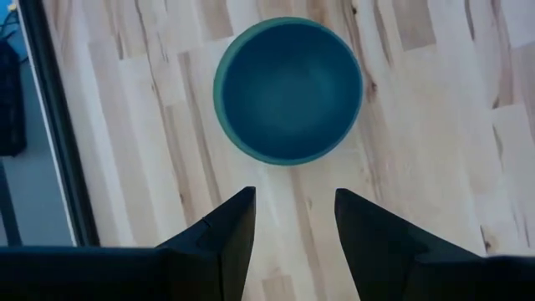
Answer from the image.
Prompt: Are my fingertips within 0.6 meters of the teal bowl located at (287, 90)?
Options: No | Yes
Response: Yes

